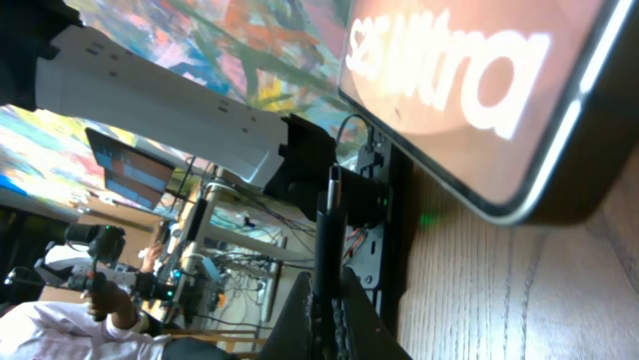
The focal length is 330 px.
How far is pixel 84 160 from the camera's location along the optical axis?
92.07 inches

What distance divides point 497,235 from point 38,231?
16.336 feet

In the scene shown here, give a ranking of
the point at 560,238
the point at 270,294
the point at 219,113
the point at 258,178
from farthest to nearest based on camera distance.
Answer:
the point at 270,294 > the point at 258,178 > the point at 219,113 > the point at 560,238

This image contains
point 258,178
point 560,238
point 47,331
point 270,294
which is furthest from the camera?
point 270,294

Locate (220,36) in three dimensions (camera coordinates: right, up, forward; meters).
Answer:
(-0.304, 0.447, 1.017)

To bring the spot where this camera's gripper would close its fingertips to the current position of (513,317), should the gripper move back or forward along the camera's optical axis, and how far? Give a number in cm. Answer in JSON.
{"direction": "forward", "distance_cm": 14.9}

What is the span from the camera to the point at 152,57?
1181 mm

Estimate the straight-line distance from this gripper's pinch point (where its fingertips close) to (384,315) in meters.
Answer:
0.278

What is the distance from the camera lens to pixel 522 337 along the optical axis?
23.4 cm

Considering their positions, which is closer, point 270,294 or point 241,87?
point 241,87

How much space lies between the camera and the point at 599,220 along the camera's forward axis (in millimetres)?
220

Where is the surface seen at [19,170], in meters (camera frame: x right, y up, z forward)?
(-2.766, 0.074, 2.988)

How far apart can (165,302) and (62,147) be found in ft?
5.351

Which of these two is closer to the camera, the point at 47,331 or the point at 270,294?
the point at 47,331

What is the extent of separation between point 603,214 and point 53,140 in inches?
107.38

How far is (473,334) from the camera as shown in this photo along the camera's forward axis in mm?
265

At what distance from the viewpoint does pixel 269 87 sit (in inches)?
46.61

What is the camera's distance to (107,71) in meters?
0.241

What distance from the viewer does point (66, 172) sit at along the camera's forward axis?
8.861 ft

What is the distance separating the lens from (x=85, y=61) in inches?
9.22

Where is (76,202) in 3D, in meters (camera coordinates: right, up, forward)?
(-2.676, -0.268, 3.577)

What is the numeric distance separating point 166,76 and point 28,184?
4295mm

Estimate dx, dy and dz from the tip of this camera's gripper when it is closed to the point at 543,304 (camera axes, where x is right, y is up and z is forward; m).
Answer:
(0.163, -0.055, 0.135)

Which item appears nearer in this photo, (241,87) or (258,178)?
(258,178)

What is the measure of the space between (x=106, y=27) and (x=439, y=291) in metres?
1.293

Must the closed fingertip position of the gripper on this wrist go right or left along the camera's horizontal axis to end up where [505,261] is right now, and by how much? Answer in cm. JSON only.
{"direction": "right", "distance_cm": 15.6}

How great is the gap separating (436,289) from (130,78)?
32.5cm
